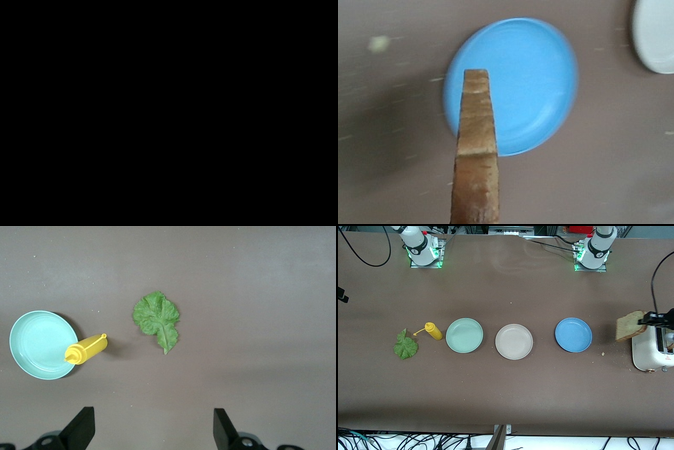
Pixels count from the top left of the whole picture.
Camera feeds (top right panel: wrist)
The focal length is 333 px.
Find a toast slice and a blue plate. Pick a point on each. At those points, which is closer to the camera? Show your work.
Toast slice: at (475, 154), depth ≈ 13.4 cm
Blue plate: at (534, 86), depth ≈ 50.1 cm
Depths: 13.4 < 50.1
Closer: toast slice
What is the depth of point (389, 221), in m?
0.474
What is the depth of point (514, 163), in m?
0.535
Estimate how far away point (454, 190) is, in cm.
12.5
